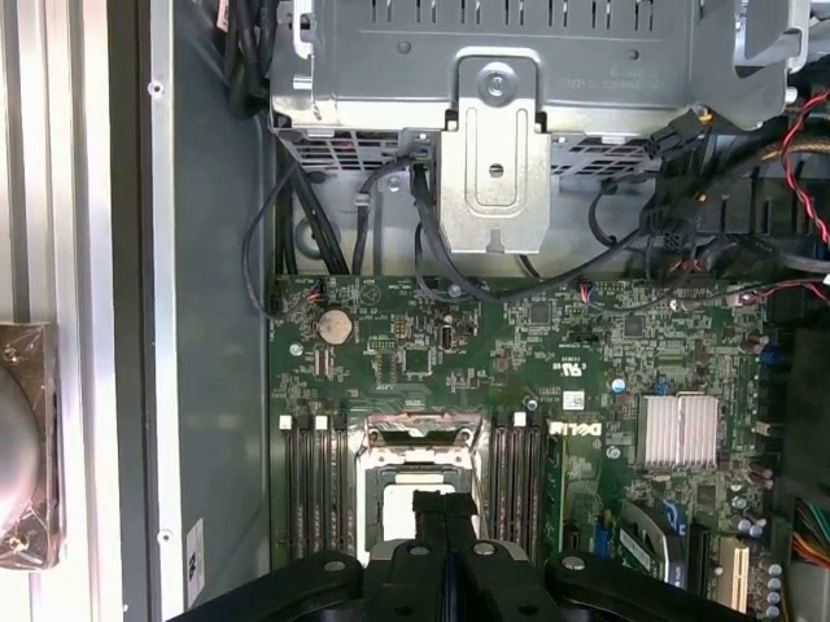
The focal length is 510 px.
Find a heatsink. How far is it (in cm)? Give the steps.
Location: (678, 424)
Edge pixels: (640, 431), (716, 431)
Size in pixels = 716 − 640 = 76 px
Actual size ≈ 4.7 cm
Depth = focal length × actual size / size in pixels = 510 × 4.7 / 76 = 31.5 cm
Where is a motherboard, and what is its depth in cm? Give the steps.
Location: (594, 428)
Edge pixels: (271, 441), (756, 450)
Size in pixels = √((756 − 271)² + (450 − 441)²) = 485 px
Actual size ≈ 30.6 cm
Depth = focal length × actual size / size in pixels = 510 × 30.6 / 485 = 32.2 cm
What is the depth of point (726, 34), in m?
0.198
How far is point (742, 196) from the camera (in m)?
0.236
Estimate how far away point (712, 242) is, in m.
0.297
